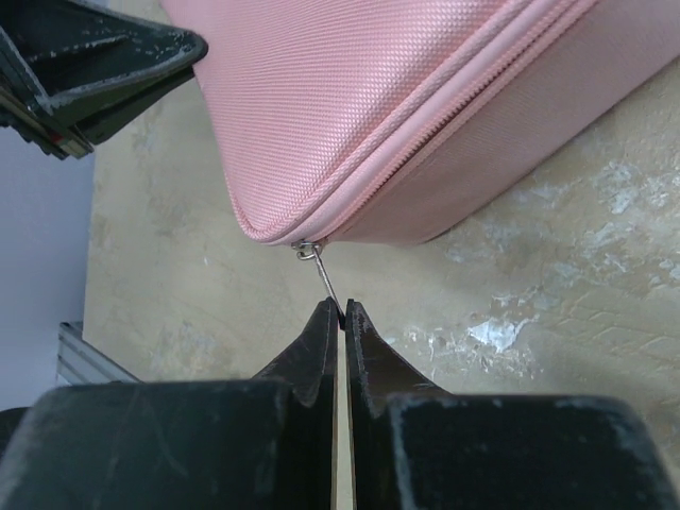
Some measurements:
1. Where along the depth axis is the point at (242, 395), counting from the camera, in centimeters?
3.3 cm
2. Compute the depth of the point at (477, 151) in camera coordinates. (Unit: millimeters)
148 mm
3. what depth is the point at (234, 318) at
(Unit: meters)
0.340 m
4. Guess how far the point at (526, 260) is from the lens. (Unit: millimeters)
194 mm
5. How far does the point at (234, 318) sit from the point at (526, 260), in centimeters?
23.3 cm
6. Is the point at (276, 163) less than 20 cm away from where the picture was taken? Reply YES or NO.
YES
